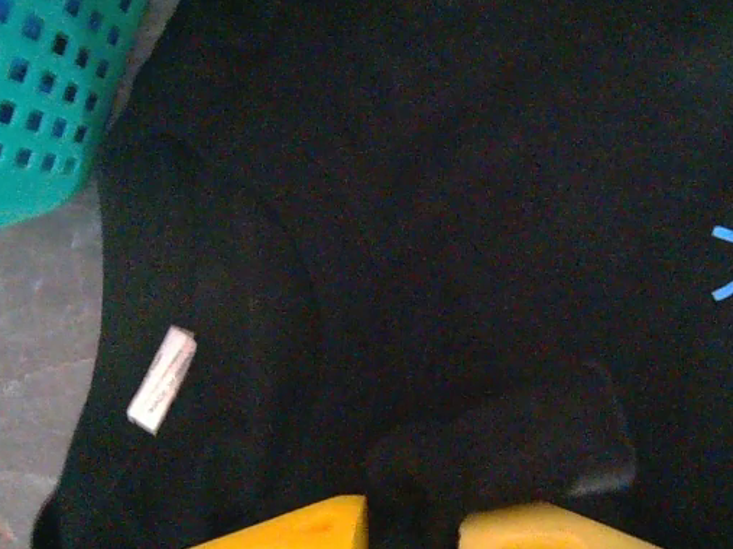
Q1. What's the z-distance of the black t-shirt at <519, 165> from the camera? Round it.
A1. about 18 centimetres

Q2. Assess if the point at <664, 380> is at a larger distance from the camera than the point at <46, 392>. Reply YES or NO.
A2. NO

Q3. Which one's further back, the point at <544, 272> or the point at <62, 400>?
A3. the point at <62, 400>

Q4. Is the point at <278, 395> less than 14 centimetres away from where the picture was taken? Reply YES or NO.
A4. NO

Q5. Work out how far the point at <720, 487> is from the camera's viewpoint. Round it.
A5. about 17 centimetres

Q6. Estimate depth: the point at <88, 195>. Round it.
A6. about 21 centimetres

